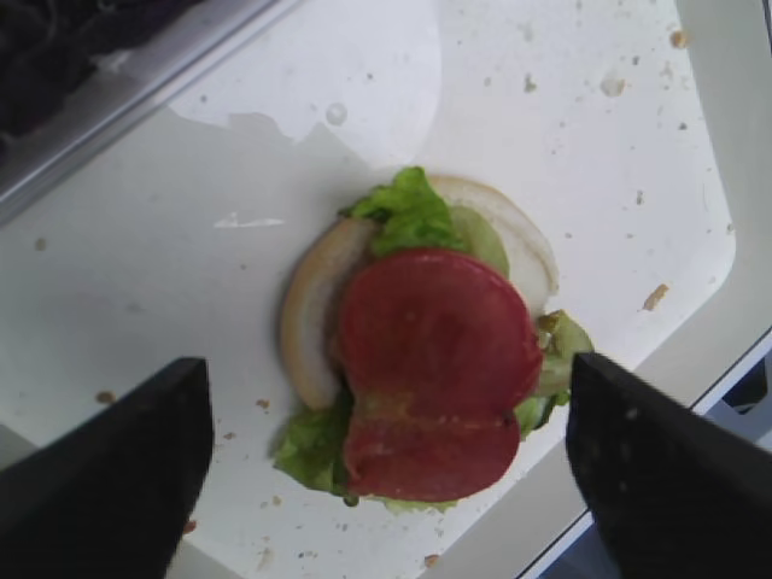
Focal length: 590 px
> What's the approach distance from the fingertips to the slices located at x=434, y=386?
around 26 millimetres
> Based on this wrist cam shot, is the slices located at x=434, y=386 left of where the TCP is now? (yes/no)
no
